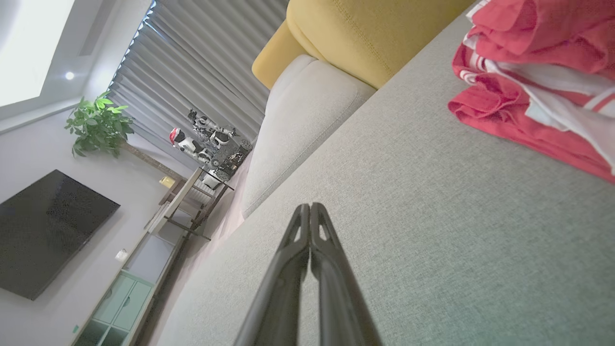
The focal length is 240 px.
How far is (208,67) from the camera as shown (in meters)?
3.370

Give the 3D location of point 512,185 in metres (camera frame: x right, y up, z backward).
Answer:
(0.138, 0.005, -0.155)

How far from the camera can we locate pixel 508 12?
5.79 inches

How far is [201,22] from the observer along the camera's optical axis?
121.76 inches

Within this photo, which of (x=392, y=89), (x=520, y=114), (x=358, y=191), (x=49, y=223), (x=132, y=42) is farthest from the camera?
(x=132, y=42)

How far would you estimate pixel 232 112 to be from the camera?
145.99 inches

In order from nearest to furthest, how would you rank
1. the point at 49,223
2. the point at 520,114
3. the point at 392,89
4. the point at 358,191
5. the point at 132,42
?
the point at 520,114 < the point at 358,191 < the point at 392,89 < the point at 49,223 < the point at 132,42

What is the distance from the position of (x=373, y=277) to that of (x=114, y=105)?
4115 millimetres

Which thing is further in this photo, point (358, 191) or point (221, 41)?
point (221, 41)

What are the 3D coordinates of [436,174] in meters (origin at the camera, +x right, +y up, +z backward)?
(0.111, 0.015, -0.203)

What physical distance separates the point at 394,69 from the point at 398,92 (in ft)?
0.726

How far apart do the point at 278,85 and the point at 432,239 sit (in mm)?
2129

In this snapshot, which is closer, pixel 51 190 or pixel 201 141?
pixel 51 190

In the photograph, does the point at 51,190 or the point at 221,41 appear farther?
the point at 221,41

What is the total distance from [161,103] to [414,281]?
4.337 m

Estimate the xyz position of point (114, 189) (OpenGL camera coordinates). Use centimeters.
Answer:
(-237.3, 4.0, -284.7)

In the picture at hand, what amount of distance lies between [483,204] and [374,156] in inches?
5.43

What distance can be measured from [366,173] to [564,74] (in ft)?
0.569

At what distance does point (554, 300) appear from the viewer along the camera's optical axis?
0.115 meters

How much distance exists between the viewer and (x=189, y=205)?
3522mm

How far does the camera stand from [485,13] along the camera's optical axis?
18.2 centimetres

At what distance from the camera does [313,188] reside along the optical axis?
0.352 metres

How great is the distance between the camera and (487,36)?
0.182m
